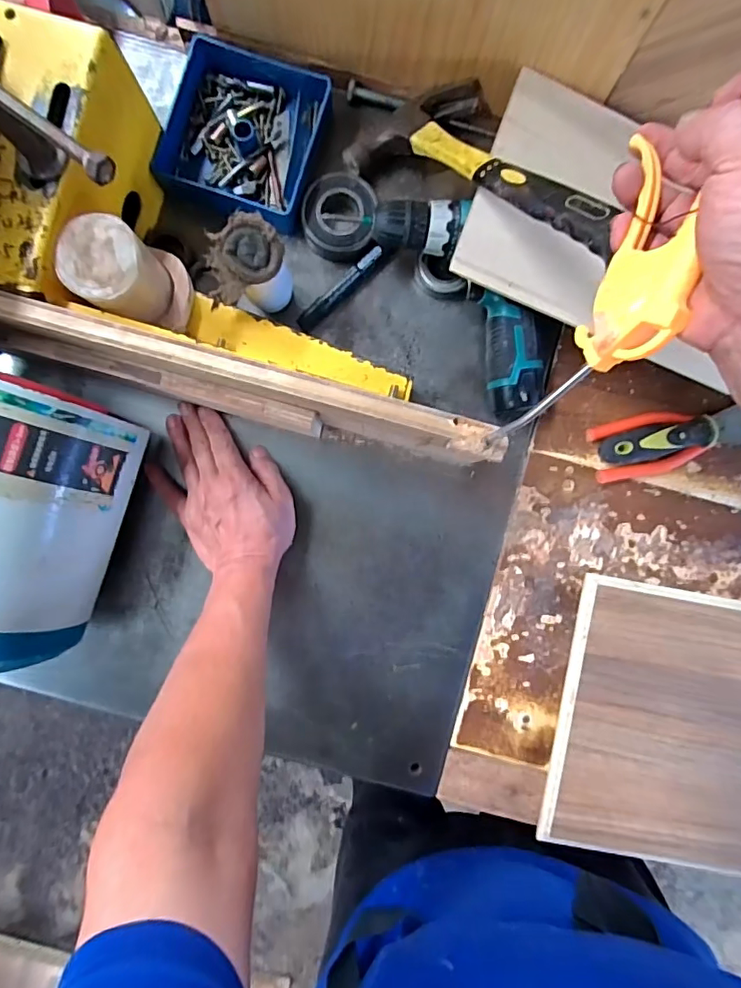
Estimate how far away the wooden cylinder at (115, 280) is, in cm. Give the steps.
Edges: (57, 239), (193, 303)
Real size parallel to the image plane ≈ 12.4 cm
Size in pixels = sqrt((193 - 57)^2 + (303 - 239)^2) = 150 px
Focal length ≈ 520 px
Distance = focal length * real size / size in pixels = 520 * 12.4 / 150 = 43.0 cm
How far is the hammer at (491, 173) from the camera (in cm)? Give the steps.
Edges: (342, 155), (609, 249)
Real size parallel to the image plane ≈ 23.6 cm
Size in pixels = sqrt((609 - 342)^2 + (249 - 155)^2) = 283 px
Distance = focal length * real size / size in pixels = 520 * 23.6 / 283 = 43.4 cm
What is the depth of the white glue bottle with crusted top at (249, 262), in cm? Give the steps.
Edges: (258, 214), (258, 309)
Real size parallel to the image plane ≈ 8.7 cm
Size in pixels = 309 - 214 = 95 px
Distance = focal length * real size / size in pixels = 520 * 8.7 / 95 = 47.6 cm
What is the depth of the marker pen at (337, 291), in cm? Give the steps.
Edges: (299, 328), (384, 251)
Real size parallel to the image plane ≈ 11.5 cm
Size in pixels = sqrt((384 - 299)^2 + (328 - 251)^2) = 115 px
Distance = focal length * real size / size in pixels = 520 * 11.5 / 115 = 52.0 cm
